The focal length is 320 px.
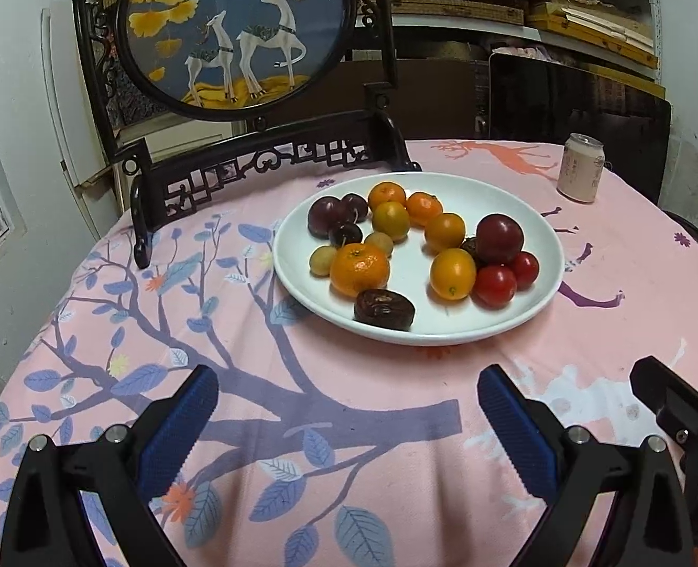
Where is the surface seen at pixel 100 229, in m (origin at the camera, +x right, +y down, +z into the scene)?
(-1.074, -0.224, 1.073)

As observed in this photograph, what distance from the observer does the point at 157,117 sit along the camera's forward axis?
98.0cm

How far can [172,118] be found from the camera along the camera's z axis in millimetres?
986

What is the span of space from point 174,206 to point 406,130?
0.915 meters

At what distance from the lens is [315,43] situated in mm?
331

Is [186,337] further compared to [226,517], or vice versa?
[186,337]

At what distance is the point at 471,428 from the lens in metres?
0.168

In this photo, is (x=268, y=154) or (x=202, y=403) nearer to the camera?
(x=202, y=403)

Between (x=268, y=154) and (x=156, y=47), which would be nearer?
(x=156, y=47)

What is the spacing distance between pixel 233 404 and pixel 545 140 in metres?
1.240

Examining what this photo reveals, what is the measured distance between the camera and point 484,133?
40.57 inches

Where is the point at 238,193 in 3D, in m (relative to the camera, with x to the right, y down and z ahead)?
(-0.159, -0.129, 0.432)

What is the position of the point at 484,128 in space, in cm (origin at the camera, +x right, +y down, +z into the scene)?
(50.5, -56.9, 101.9)

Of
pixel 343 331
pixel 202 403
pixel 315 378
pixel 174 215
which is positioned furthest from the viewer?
pixel 174 215

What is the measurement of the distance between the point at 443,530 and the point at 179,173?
1.462ft

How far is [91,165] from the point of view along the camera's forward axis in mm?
962

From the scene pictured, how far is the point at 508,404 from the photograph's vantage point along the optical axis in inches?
3.45

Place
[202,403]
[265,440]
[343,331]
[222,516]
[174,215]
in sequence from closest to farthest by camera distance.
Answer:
[202,403], [222,516], [265,440], [343,331], [174,215]

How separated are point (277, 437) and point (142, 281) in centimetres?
25.0

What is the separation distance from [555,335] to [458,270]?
9.5 centimetres

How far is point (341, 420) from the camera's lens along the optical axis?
182 millimetres

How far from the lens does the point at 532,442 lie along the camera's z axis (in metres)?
0.070

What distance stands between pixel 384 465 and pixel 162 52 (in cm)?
44.5
